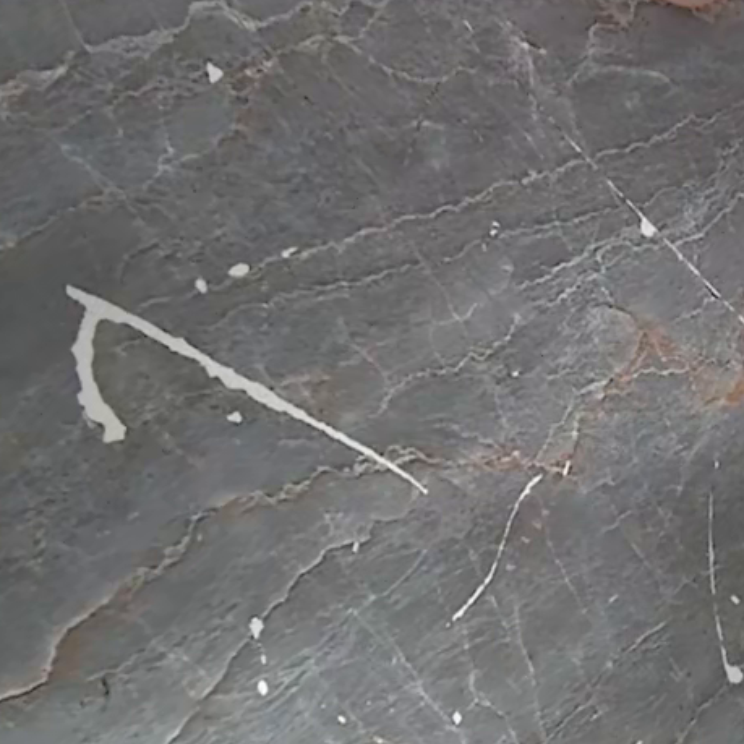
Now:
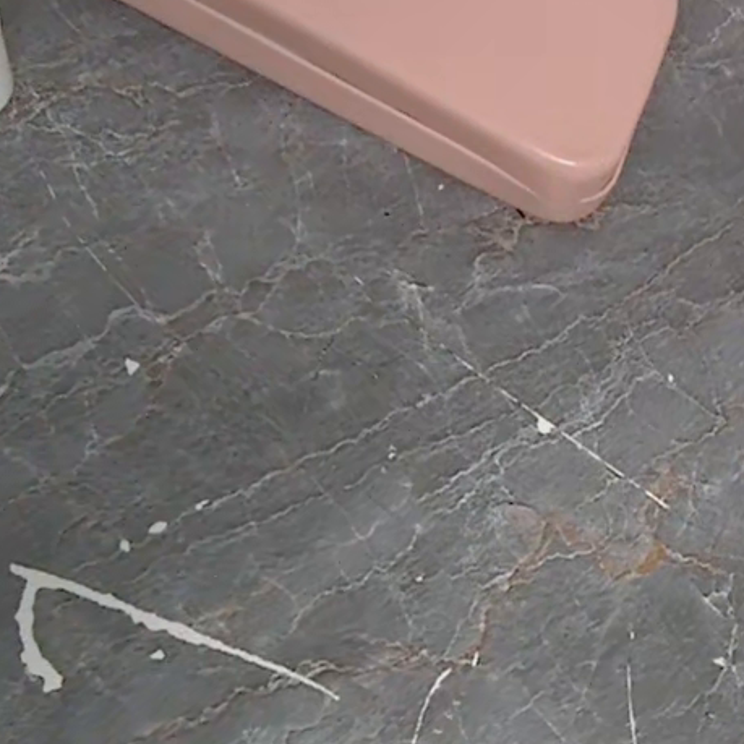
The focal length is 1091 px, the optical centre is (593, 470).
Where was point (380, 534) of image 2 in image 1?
[477, 317]
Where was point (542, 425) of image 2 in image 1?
[645, 227]
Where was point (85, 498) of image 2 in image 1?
[156, 221]
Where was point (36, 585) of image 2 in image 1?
[97, 316]
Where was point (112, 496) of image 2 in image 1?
[188, 225]
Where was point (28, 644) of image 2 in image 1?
[86, 383]
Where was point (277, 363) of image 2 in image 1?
[377, 103]
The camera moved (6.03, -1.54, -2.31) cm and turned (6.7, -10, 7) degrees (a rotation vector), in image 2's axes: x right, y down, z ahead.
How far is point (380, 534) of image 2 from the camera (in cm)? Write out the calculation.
Same point in image 1: (477, 317)
Lens distortion: small, but non-square pixels can throw off triangulation
Estimated depth: about 24.1 cm
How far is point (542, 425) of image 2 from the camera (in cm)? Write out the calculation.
Same point in image 1: (645, 227)
Lens distortion: small, but non-square pixels can throw off triangulation
Estimated depth: about 26.0 cm
